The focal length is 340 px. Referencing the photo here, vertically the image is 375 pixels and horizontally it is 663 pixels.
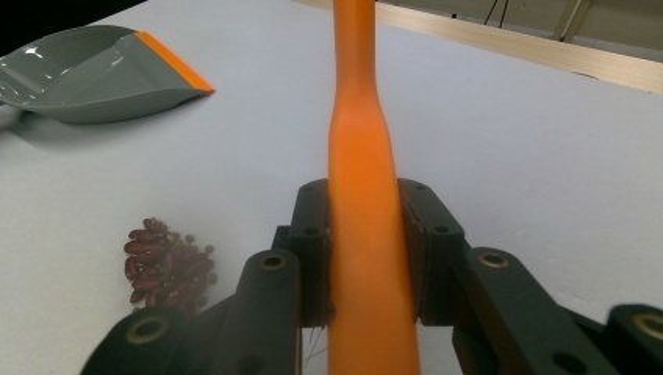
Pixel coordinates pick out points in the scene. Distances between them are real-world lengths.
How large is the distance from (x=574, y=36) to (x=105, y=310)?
152.7 cm

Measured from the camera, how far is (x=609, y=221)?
200mm

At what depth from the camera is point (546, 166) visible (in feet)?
0.76

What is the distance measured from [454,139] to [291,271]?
21.7 centimetres

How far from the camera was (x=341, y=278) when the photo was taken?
8.4 centimetres

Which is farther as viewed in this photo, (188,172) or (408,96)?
(408,96)

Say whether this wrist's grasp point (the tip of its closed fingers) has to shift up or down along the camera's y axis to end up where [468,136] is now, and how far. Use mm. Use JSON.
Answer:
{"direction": "up", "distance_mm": 47}

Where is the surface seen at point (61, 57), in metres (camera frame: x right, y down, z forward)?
(-0.291, -0.142, 0.365)

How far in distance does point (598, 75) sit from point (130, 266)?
432 millimetres

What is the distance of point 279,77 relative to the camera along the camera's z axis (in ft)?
1.08

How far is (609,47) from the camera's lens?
3.780 ft

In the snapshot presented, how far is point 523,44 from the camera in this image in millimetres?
380

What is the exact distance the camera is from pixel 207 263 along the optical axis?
0.20 metres

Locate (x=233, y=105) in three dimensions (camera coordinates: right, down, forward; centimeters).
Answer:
(-8.6, -7.3, 30.1)

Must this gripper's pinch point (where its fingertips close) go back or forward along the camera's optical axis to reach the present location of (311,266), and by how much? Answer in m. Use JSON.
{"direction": "back", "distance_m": 0.034}

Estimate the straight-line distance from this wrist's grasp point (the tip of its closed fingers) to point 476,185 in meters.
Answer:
0.14

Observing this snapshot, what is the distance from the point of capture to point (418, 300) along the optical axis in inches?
3.16

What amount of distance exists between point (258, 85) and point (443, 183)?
0.20m

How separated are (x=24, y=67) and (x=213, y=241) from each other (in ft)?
0.99

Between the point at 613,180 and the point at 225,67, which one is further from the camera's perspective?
the point at 225,67

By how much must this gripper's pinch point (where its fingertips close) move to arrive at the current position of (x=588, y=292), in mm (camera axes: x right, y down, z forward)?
(123, 46, 60)

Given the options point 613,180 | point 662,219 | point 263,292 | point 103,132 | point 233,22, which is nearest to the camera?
point 263,292

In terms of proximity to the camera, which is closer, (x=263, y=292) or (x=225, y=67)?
(x=263, y=292)

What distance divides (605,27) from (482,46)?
1122 millimetres

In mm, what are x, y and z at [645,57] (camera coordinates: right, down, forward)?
(1039, -433, 1114)

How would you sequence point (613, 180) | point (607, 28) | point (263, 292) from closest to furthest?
point (263, 292) < point (613, 180) < point (607, 28)

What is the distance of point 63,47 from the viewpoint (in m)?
0.37
